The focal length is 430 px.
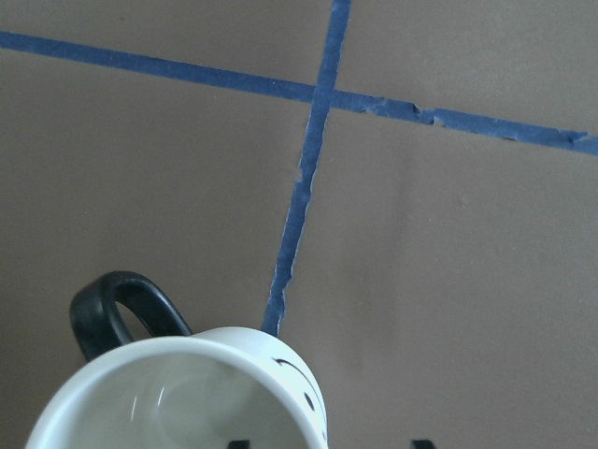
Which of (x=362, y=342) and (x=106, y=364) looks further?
(x=362, y=342)

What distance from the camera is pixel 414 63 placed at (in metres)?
0.23

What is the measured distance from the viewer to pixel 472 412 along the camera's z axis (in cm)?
20.5

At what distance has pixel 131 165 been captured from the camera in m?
0.23

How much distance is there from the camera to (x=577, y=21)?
0.732 feet

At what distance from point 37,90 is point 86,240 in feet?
0.30

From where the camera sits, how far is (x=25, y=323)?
0.23 meters

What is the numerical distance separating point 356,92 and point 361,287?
10.1 cm

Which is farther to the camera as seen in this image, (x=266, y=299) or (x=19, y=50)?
(x=19, y=50)

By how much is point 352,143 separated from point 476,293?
9.6 centimetres

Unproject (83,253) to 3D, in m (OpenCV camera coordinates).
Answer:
(-0.113, 0.014, 0.227)

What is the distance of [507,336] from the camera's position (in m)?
0.21

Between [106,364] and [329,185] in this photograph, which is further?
[329,185]

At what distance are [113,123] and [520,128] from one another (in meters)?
0.21

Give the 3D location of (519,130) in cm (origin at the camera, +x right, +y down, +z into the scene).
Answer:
(11.1, -4.8, 21.9)

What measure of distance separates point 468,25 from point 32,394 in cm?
29.5

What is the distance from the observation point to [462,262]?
0.700ft

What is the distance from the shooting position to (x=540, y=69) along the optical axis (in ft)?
0.73

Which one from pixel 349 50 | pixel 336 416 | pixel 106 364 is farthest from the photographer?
pixel 349 50

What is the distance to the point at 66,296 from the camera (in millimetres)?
225

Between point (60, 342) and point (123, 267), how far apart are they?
5.0cm

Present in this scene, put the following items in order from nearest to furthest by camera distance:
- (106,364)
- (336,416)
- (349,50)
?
(106,364) < (336,416) < (349,50)

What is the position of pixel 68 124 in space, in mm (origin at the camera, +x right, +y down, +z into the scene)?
(-126, -55, 236)
